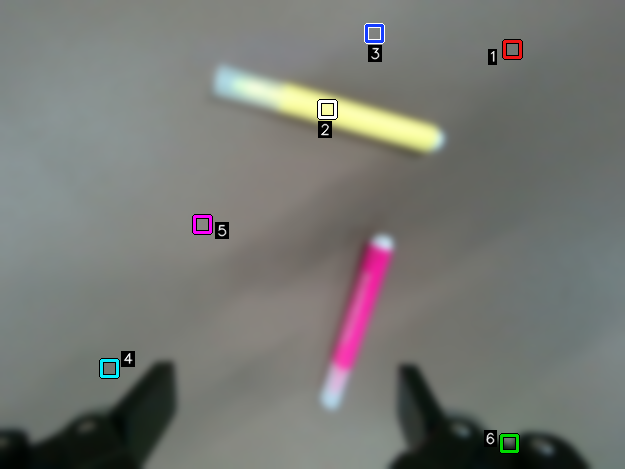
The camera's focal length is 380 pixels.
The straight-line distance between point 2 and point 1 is 12 cm.
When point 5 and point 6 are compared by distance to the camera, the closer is point 5.
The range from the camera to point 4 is 25 cm.
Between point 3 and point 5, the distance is 15 cm.
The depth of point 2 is 21 cm.
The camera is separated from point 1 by 22 cm.
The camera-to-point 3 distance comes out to 21 cm.
